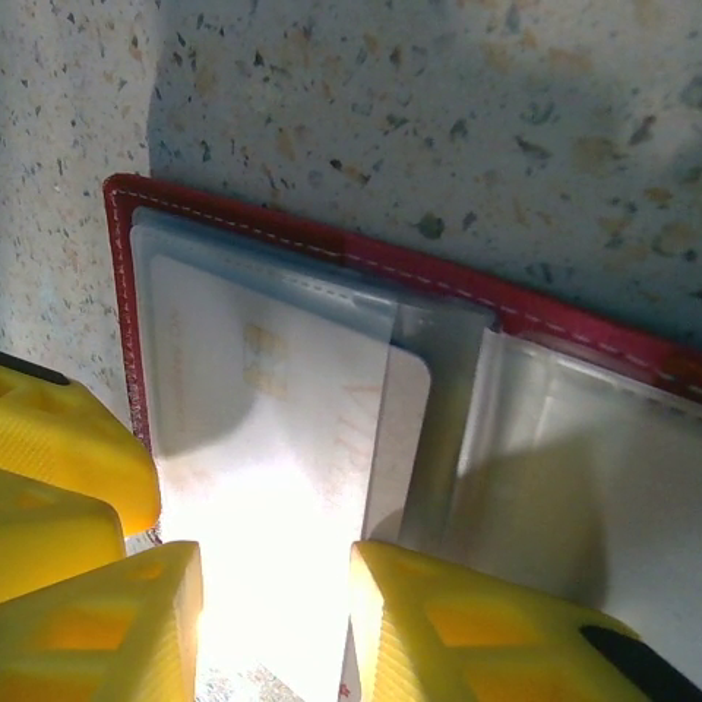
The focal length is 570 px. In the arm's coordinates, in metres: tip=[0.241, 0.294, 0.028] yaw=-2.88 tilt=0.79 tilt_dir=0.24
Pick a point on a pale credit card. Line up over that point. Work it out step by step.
Pale credit card: pixel (296, 410)
Going straight down, the gripper lands at: (313, 541)
Error right in the image ≈ -0.003 m
Error up in the image ≈ 0.025 m
Image right, in the arm's axes = (cos(yaw), sin(yaw)) = (cos(-2.88), sin(-2.88)) = (-0.966, -0.259)
Image up, in the arm's axes = (-sin(yaw), cos(yaw)) = (0.259, -0.966)
Move = error right × image right + error up × image up = -0.003 × (-0.966, -0.259) + 0.025 × (0.259, -0.966) = (0.009, -0.023) m
New position = tip + move = (0.241, 0.294) + (0.009, -0.023) = (0.250, 0.271) m
Length of the move = √(0.009² + (-0.023)²) = 0.025 m
Already lined up (within 0.02 m)? 0.025 ≥ 0.02, so no
